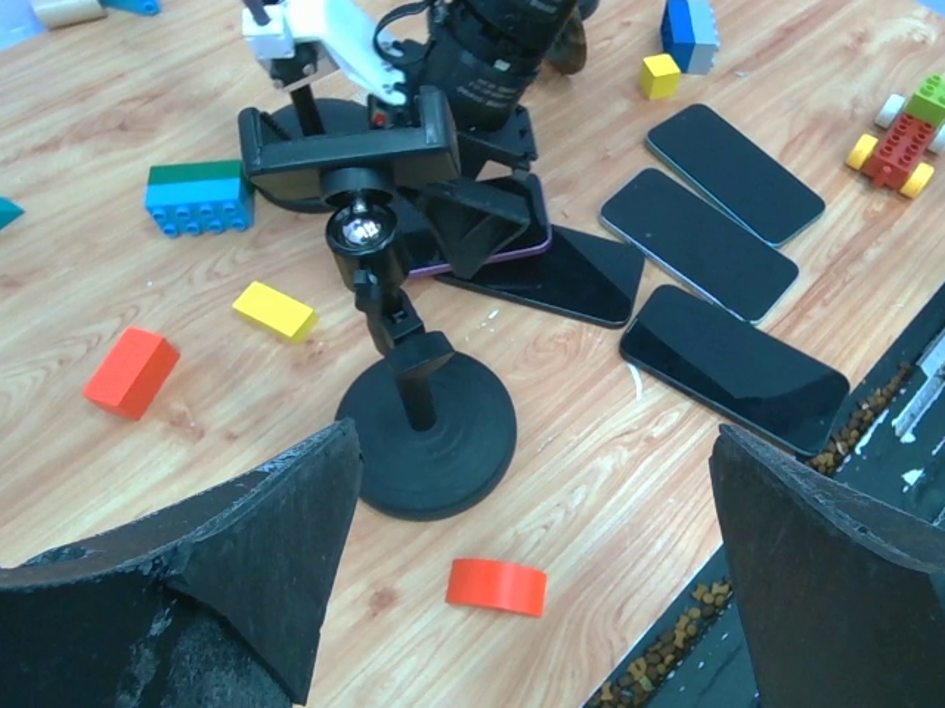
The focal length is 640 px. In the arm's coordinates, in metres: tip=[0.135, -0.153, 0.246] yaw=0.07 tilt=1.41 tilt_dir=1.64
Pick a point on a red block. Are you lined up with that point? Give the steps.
Red block: at (123, 387)
Where the gripper would land if lowered vertically: (525, 598)
Gap right in the image ≈ -0.244 m
Gap up in the image ≈ 0.114 m
Image right, in the arm's axes = (cos(yaw), sin(yaw)) = (cos(0.07), sin(0.07)) = (0.998, 0.070)
Image up, in the arm's axes = (-sin(yaw), cos(yaw)) = (-0.070, 0.998)
Move = gap right × image right + gap up × image up = -0.244 × (0.998, 0.070) + 0.114 × (-0.070, 0.998) = (-0.251, 0.097) m
Target = tip + move = (0.135, -0.153) + (-0.251, 0.097) = (-0.116, -0.056) m
Length of the move = √((-0.251)² + 0.097²) = 0.269 m
Lined up (within 0.02 m)? 0.269 ≥ 0.02, so no
